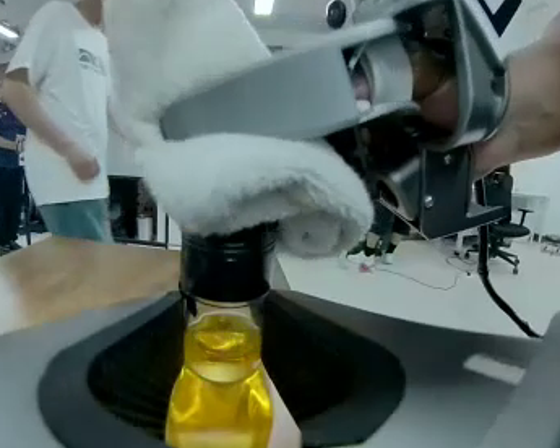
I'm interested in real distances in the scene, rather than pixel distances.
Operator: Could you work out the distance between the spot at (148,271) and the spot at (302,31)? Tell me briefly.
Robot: About 346.8 cm apart.
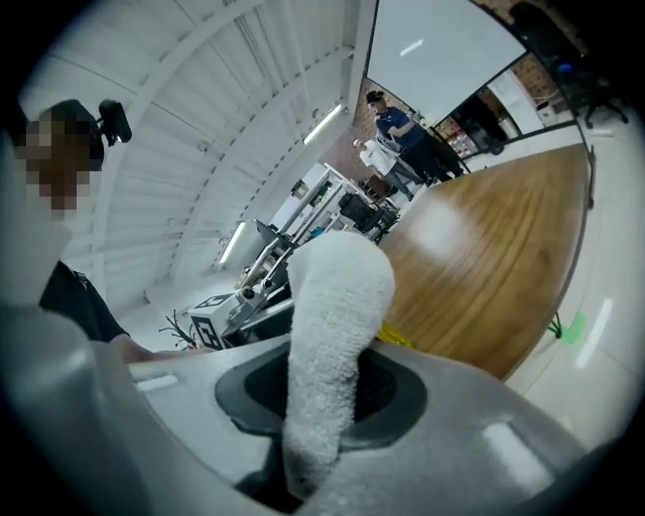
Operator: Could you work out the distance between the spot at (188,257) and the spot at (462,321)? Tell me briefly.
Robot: About 387.7 cm apart.
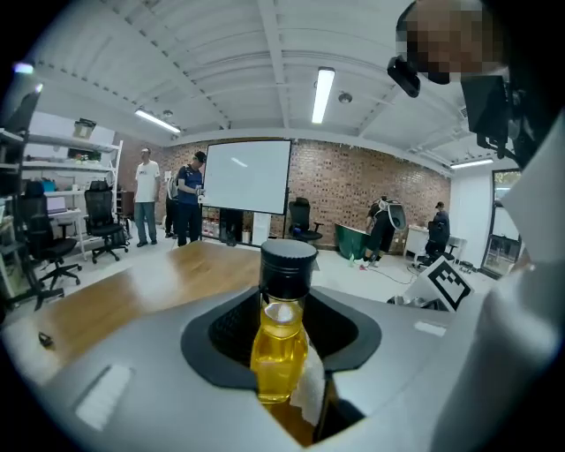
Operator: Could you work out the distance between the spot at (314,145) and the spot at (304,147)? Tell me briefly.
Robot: About 25.6 cm apart.
